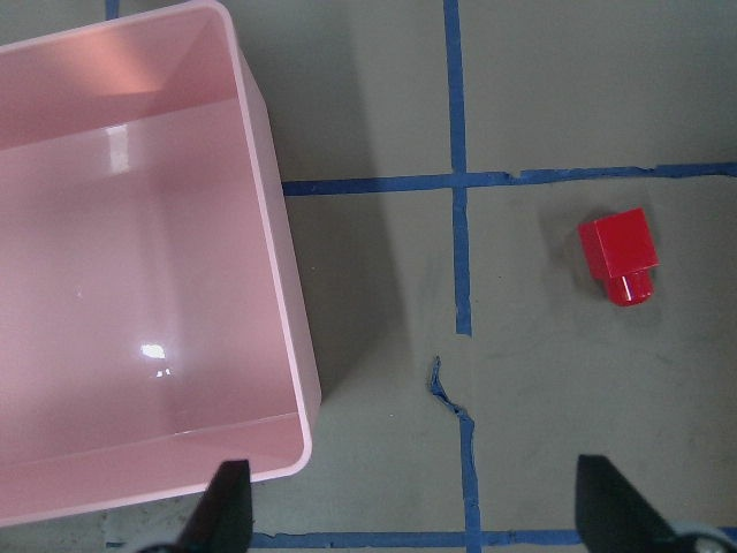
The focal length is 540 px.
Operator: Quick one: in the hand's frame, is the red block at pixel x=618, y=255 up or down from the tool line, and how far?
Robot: up: 5.2 centimeters
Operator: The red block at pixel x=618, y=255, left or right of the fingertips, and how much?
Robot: right: 13.8 centimeters
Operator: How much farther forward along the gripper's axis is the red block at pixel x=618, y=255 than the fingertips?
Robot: 17.1 centimeters
